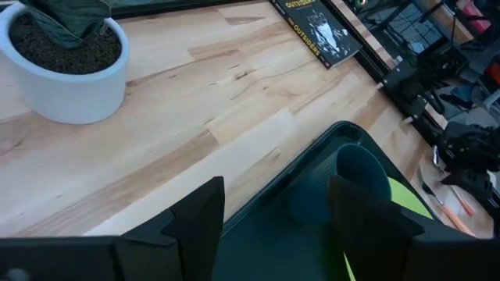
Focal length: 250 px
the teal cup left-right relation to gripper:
Right.
